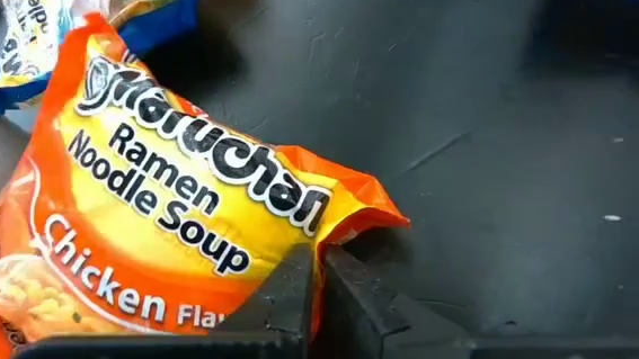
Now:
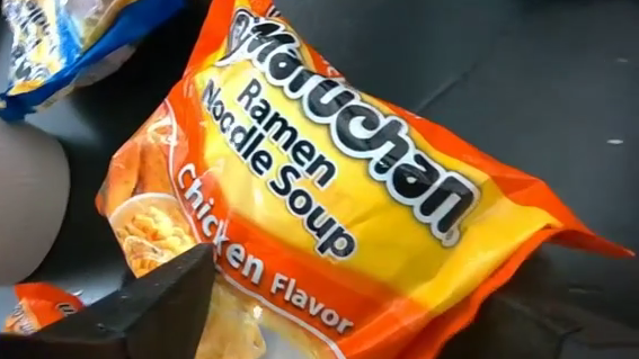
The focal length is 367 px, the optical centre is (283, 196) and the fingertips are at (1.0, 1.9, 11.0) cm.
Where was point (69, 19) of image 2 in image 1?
[70, 22]
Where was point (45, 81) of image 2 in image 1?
[34, 79]
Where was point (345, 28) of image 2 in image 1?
[352, 75]
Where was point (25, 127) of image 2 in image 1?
[2, 123]
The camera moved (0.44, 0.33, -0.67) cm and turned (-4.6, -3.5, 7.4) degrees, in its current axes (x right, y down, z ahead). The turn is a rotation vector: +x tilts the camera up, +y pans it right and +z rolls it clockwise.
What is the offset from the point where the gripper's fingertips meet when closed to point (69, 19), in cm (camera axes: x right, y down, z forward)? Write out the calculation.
Match in image 1: (70, 22)
Lens distortion: small
Corrected for the turn = (70, 22) rotated by (4.6, 3.5, -7.4) degrees = (69, 20)
Shift in y = 20 - 19 = 1 px, too small to triangulate
Estimated depth ≈ 16.9 cm
Right of the camera ≈ -10.0 cm
Down from the camera ≈ -8.3 cm
Offset = (right, down, depth) - fingertips = (-10.0, -8.3, 16.9) - (1.0, 1.9, 11.0) = (-11.0, -10.2, 5.9) cm
Between the fingers? no
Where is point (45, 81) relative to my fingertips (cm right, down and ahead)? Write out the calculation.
Match in image 1: (34, 79)
Lens distortion: small
Corrected for the turn = (34, 79) rotated by (4.6, 3.5, -7.4) degrees = (45, 83)
Shift in y = 83 - 81 = 2 px, too small to triangulate
Estimated depth ≈ 16.4 cm
Right of the camera ≈ -10.8 cm
Down from the camera ≈ -5.2 cm
Offset = (right, down, depth) - fingertips = (-10.8, -5.2, 16.4) - (1.0, 1.9, 11.0) = (-11.8, -7.1, 5.4) cm
Between the fingers? no
